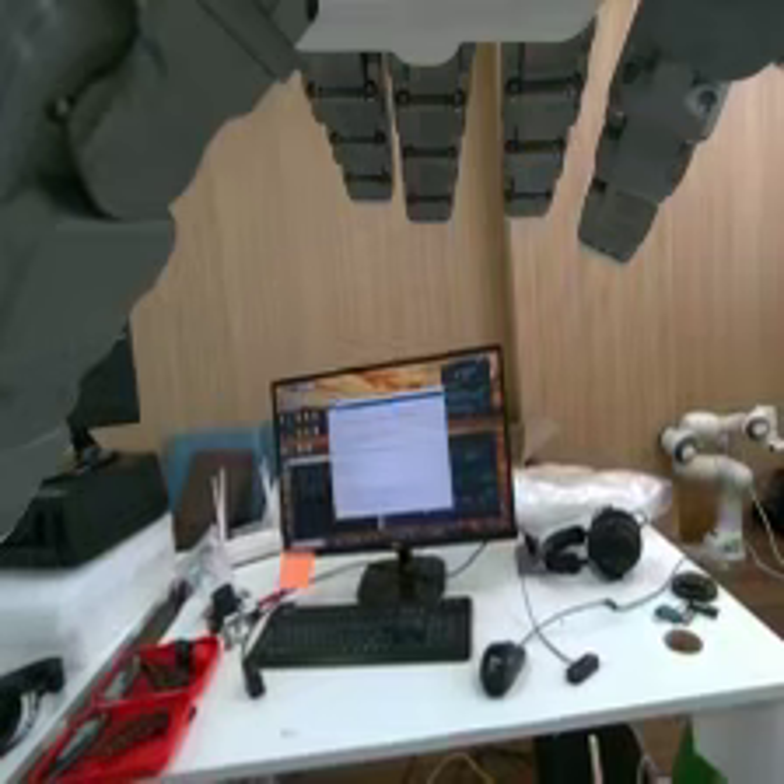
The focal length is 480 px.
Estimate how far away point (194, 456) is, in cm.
250.9
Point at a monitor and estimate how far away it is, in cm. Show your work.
Location: (400, 460)
Endpoints: (281, 478), (508, 459)
Span in pixels = √((508 - 281)² + (478 - 459)²) = 228 px
True span ≈ 51.7 cm
Depth = focal length × true span / span in pixels = 480 × 51.7 / 228 = 108.8 cm
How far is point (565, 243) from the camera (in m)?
2.43
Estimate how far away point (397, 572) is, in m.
1.13
